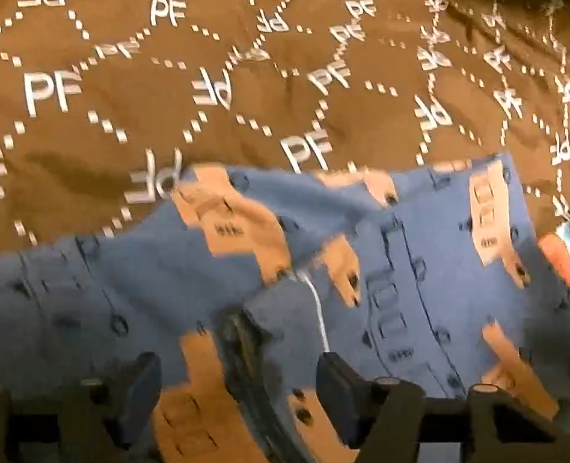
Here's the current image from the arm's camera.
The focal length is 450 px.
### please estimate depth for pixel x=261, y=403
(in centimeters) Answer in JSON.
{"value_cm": 18.0}

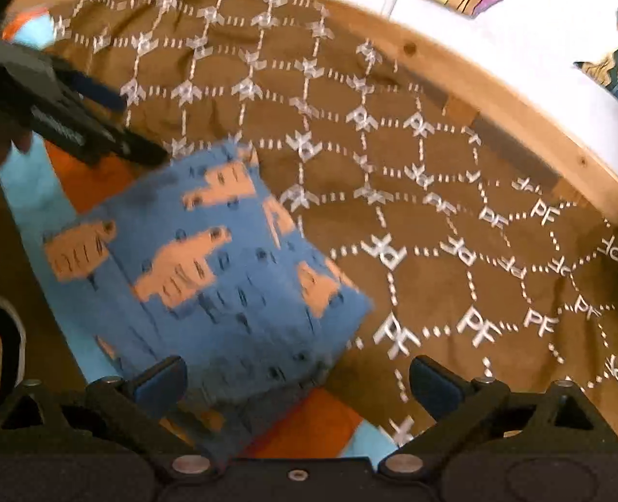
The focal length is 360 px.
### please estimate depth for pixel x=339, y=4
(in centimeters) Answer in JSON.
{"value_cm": 48.1}

